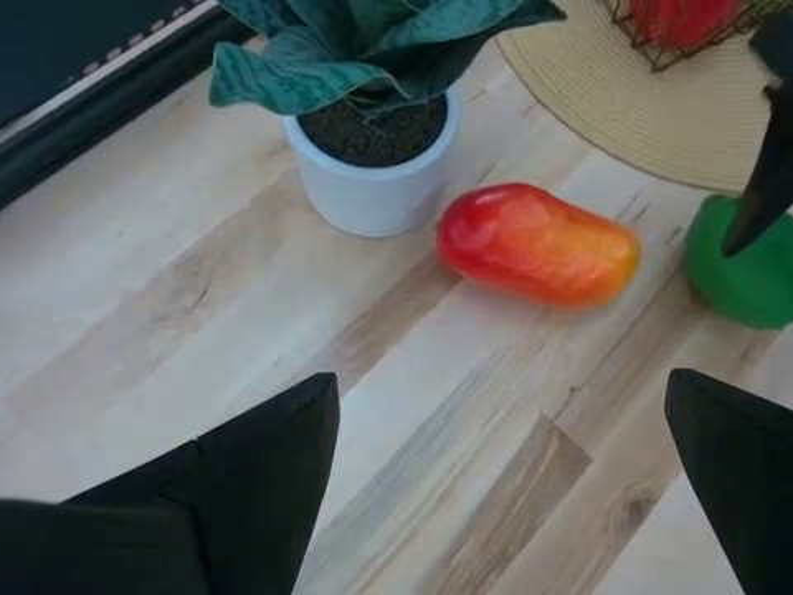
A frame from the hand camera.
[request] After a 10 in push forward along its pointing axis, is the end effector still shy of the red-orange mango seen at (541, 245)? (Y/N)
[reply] N
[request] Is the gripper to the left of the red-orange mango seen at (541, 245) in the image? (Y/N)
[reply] Y
